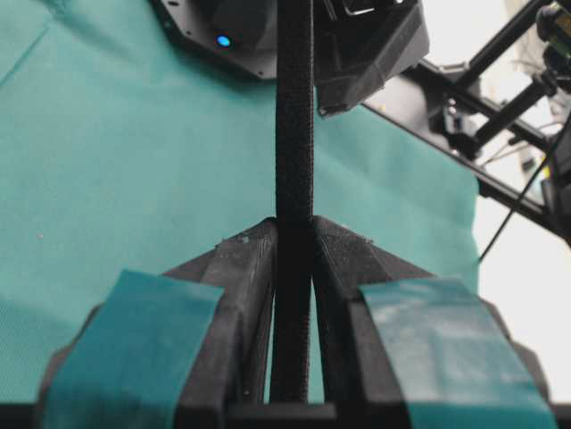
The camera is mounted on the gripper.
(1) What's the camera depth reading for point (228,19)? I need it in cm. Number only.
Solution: 57.6
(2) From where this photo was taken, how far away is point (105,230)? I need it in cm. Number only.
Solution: 42.3
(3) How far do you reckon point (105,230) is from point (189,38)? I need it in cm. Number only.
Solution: 23.2
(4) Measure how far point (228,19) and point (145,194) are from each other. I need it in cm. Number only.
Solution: 22.2
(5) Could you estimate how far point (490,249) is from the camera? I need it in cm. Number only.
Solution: 68.4
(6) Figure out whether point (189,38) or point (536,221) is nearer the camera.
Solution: point (189,38)
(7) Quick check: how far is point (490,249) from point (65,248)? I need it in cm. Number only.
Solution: 49.7
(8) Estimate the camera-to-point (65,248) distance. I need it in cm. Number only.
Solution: 39.8
